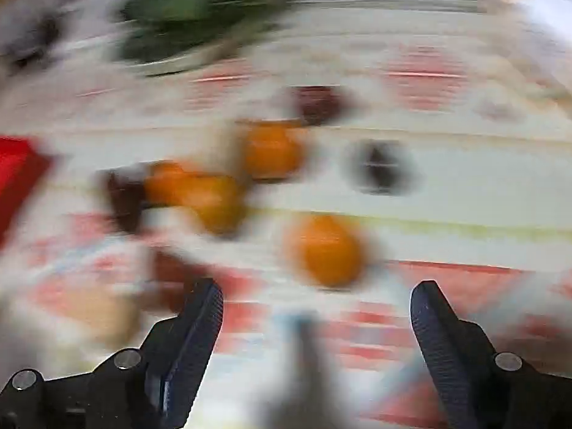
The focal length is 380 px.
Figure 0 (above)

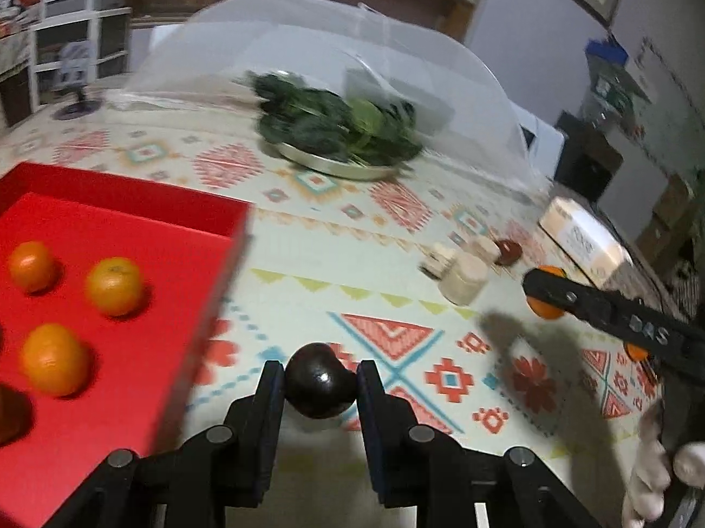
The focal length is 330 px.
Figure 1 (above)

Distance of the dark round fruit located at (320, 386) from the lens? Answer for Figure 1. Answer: approx. 11.0 cm
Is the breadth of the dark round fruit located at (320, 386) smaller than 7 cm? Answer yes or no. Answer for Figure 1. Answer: yes
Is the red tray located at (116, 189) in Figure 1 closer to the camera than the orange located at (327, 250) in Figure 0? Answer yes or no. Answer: no
